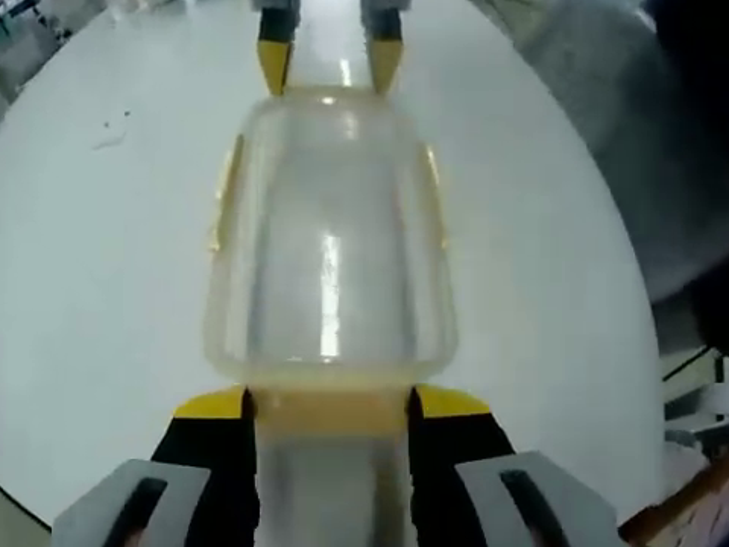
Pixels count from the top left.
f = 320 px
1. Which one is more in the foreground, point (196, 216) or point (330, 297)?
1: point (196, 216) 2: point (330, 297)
2
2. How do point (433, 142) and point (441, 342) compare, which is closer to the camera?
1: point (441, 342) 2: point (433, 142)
1
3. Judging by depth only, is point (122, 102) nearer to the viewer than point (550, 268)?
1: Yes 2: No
2
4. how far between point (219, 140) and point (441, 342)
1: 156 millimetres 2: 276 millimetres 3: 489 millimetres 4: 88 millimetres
2
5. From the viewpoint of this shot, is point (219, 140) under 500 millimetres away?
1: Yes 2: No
1
